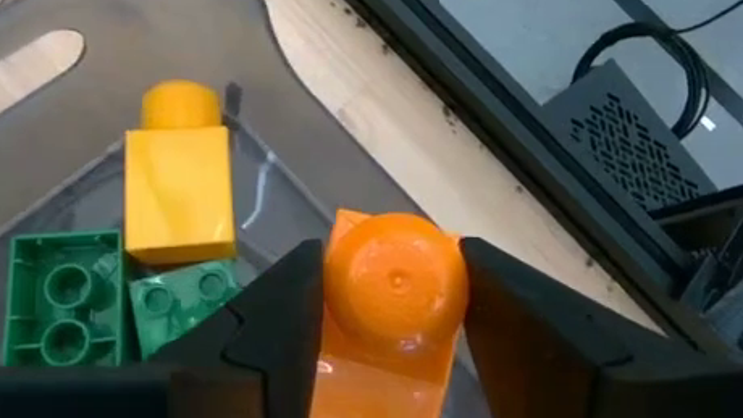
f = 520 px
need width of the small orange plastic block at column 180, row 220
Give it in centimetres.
3.1

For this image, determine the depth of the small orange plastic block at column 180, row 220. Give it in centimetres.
15.5

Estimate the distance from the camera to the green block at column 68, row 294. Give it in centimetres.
15.7

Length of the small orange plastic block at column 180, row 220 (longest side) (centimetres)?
5.8

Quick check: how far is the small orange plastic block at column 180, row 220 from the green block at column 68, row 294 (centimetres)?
4.1

